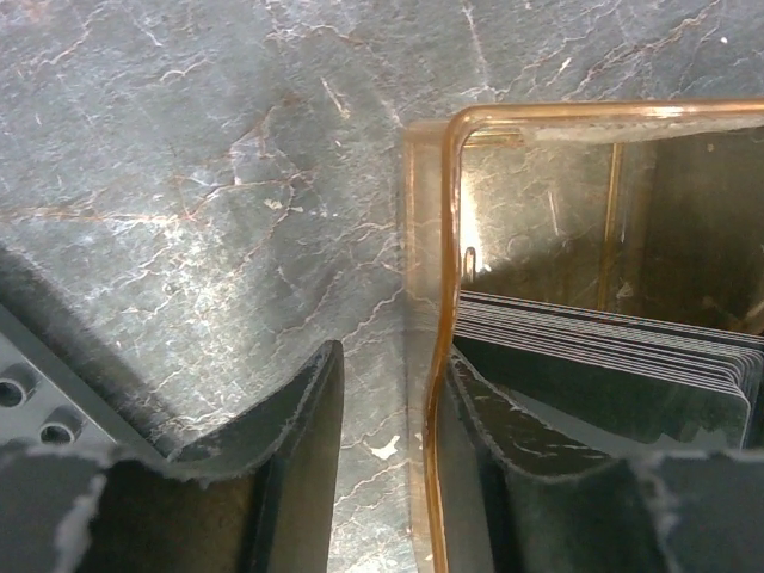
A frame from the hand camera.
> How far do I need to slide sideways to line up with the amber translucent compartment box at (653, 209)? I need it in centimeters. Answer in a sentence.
Measured left/right from the fingertips, the amber translucent compartment box at (653, 209) sits 8.4 centimetres to the right.
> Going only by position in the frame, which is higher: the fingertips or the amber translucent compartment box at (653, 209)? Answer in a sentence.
The amber translucent compartment box at (653, 209) is higher in the frame.
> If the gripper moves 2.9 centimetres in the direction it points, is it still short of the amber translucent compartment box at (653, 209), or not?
yes
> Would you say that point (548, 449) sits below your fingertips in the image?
Yes.
